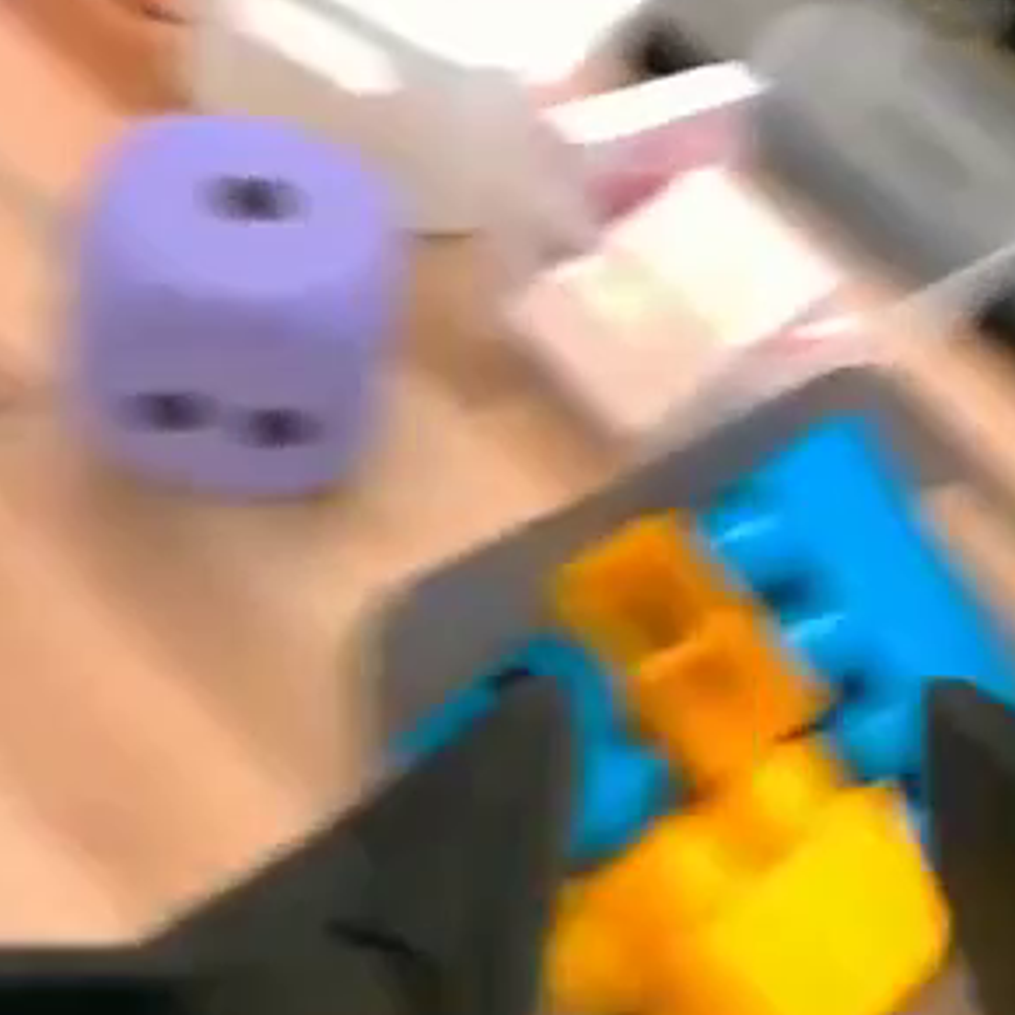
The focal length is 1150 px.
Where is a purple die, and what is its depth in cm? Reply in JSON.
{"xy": [239, 264], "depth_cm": 28.2}
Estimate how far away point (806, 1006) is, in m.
0.232
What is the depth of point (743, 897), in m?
0.243
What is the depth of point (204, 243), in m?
0.282
